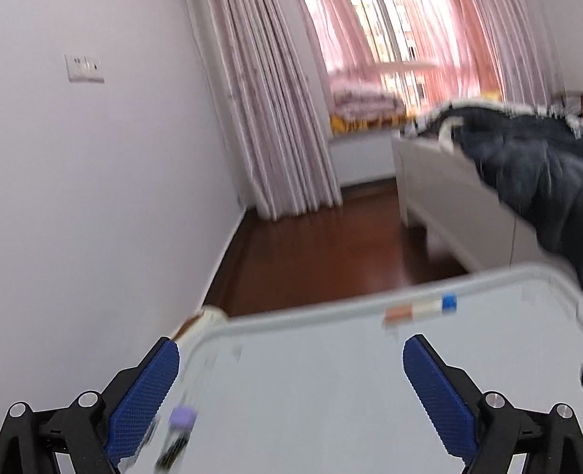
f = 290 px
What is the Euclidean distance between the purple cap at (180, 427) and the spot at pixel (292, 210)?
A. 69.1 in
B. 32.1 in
A. 69.1 in
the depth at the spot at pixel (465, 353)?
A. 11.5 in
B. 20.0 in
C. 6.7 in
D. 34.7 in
A. 11.5 in
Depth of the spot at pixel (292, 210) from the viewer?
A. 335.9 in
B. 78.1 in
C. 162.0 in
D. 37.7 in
B. 78.1 in
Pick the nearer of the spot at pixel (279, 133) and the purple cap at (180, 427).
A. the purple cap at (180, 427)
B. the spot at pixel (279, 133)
A. the purple cap at (180, 427)
